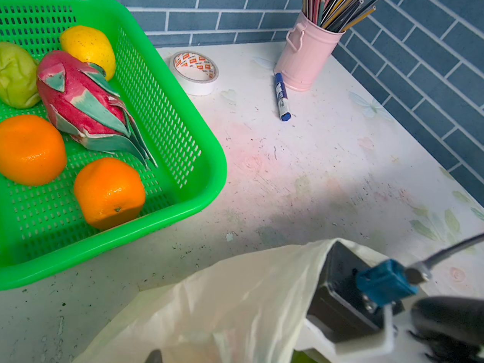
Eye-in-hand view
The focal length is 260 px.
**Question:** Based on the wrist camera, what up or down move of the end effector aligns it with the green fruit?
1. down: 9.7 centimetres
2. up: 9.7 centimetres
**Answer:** 2. up: 9.7 centimetres

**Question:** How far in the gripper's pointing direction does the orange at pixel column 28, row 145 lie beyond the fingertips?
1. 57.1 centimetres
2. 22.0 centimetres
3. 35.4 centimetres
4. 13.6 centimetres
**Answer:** 2. 22.0 centimetres

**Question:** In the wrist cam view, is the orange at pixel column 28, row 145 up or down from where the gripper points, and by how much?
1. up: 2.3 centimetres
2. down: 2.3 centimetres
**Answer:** 1. up: 2.3 centimetres

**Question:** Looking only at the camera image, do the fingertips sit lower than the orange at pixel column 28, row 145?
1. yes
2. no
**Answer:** 1. yes

